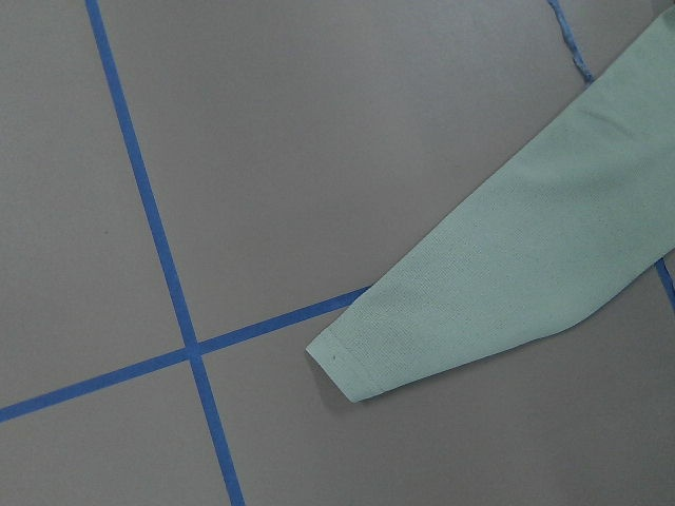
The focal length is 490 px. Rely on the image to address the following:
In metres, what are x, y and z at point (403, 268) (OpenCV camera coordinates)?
(0.054, 0.010, 0.407)

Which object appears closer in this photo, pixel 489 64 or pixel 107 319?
pixel 107 319

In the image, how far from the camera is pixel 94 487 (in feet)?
1.212

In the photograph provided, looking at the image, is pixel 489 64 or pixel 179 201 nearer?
pixel 179 201

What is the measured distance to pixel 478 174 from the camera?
427 millimetres

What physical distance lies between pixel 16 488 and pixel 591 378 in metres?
0.461

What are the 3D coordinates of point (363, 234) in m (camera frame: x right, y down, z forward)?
(0.021, -0.018, 0.412)

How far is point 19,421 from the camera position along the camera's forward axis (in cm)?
37.2

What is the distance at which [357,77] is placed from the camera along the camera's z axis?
0.431m

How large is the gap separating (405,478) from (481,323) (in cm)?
13.8

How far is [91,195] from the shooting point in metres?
0.399

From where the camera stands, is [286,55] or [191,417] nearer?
[191,417]

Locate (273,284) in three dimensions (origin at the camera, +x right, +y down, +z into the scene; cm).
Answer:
(-5.3, 2.3, 40.1)

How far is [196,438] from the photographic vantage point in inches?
14.97

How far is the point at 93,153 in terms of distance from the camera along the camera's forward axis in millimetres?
404

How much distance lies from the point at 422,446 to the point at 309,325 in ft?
0.434

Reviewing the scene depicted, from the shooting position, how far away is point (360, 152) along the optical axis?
422 millimetres

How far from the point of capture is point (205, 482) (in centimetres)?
37.6

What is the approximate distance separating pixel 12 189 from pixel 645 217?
53.5cm

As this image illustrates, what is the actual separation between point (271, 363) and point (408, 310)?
119 millimetres

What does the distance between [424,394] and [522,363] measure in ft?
0.285
